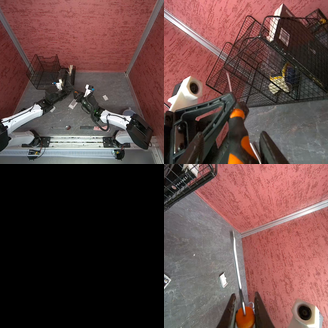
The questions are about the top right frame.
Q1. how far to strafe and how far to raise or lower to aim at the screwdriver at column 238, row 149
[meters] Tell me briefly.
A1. Approximately 0.007m to the right and 0.000m down.

